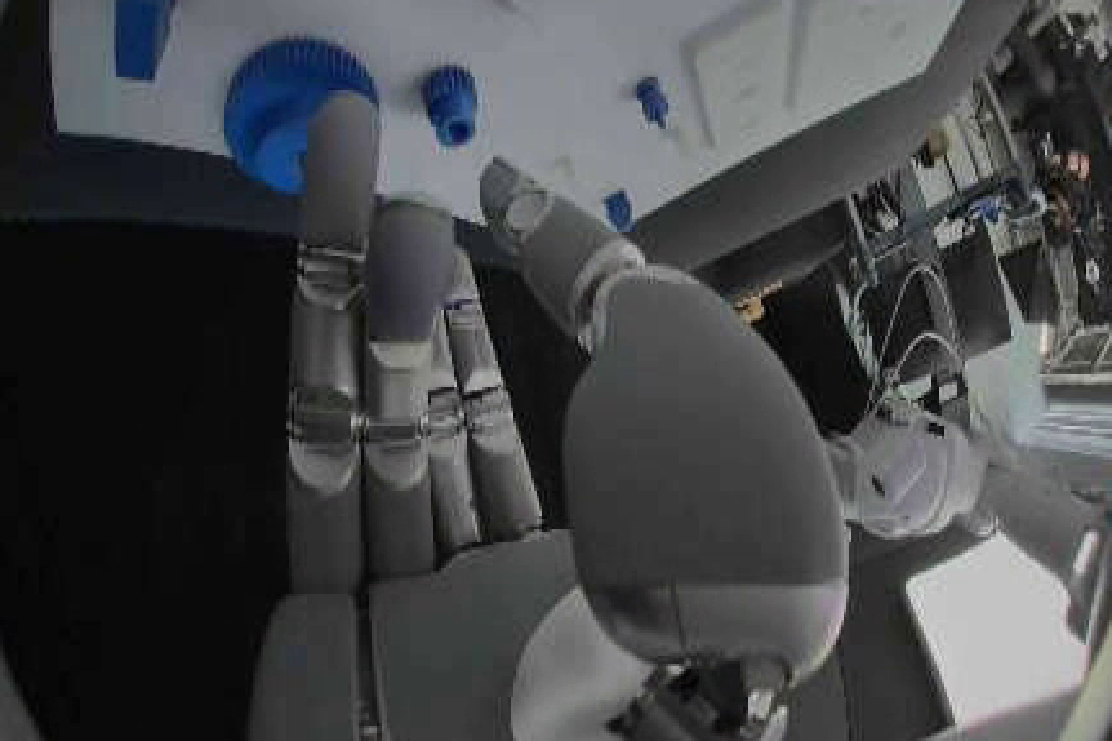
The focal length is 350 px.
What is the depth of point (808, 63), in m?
0.150
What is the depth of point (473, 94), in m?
0.121
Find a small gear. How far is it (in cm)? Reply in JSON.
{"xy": [450, 104], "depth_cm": 11.4}
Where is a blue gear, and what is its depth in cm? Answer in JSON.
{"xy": [292, 104], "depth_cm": 8.6}
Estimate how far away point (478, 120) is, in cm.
14.9
